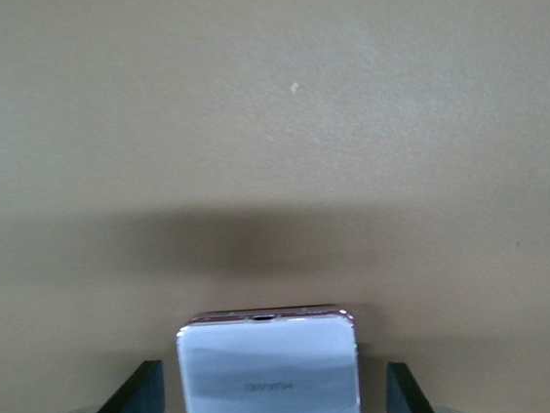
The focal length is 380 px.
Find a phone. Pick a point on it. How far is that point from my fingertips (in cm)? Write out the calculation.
Where the fingertips would meet: at (275, 371), depth ≈ 16.4 cm
Phone: at (271, 384), depth ≈ 15.8 cm
Forward = object depth - fingertip depth = 15.8 - 16.4 = -0.6 cm
Right of the fingertips ≈ -0.1 cm
Down from the fingertips ≈ 0.3 cm
Straight-line distance = √(forward² + right² + down²) = √((-0.6)² + (-0.1)² + 0.3²) = 0.7 cm
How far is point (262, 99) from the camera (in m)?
0.154
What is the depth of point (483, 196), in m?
0.161
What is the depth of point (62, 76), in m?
0.152
